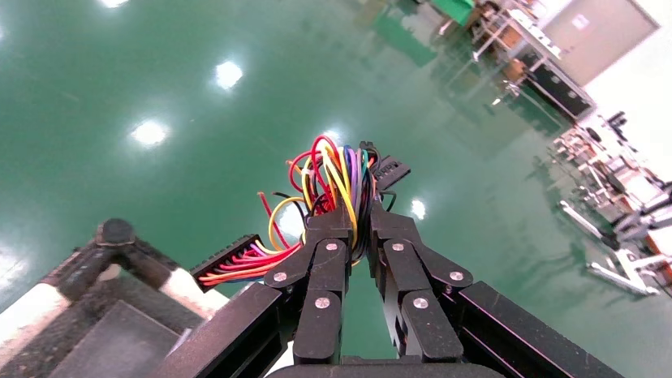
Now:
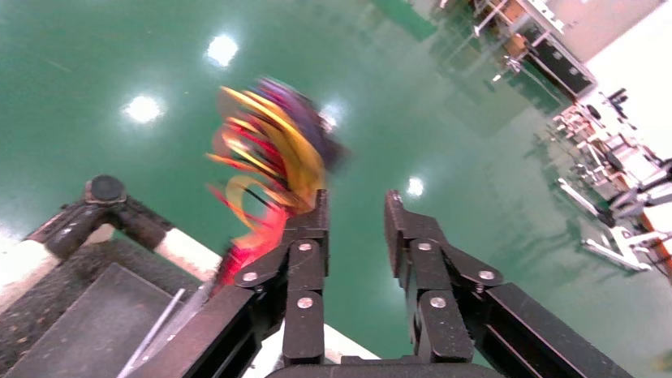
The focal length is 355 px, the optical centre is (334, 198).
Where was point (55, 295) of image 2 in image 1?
[63, 333]
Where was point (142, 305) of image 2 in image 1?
[146, 342]
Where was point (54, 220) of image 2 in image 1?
[67, 263]
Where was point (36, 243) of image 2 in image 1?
[49, 287]
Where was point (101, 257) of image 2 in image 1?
[108, 294]
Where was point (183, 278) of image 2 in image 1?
[185, 314]
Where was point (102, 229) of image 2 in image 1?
[110, 269]
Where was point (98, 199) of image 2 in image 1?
[108, 241]
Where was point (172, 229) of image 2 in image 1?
[177, 269]
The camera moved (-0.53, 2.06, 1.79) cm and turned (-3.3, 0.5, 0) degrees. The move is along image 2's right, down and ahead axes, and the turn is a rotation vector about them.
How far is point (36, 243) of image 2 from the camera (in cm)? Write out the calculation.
In image 1: (49, 287)
Lens distortion: small
With the camera's turn undone = (49, 287) rotated by (3.3, -0.5, 0) degrees = (48, 266)
Shift in y = 266 - 243 = 23 px
Pixels from centre = 266 - 198 = 68 px
Depth = (focal length * move down - pixels from centre * move ahead) / shift = (355 * 2.06 - 68 * 1.79) / 23 = (731.3 - 121.72) / 23 = 609.58 / 23 = 26.5 cm
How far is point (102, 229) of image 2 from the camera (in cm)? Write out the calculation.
In image 1: (110, 269)
Lens distortion: small
With the camera's turn undone = (110, 269) rotated by (3.3, -0.5, 0) degrees = (108, 248)
Shift in y = 248 - 229 = 19 px
Pixels from centre = 248 - 198 = 50 px
Depth = (focal length * move down - pixels from centre * move ahead) / shift = (355 * 2.06 - 50 * 1.79) / 19 = (731.3 - 89.5) / 19 = 641.8 / 19 = 33.8 cm
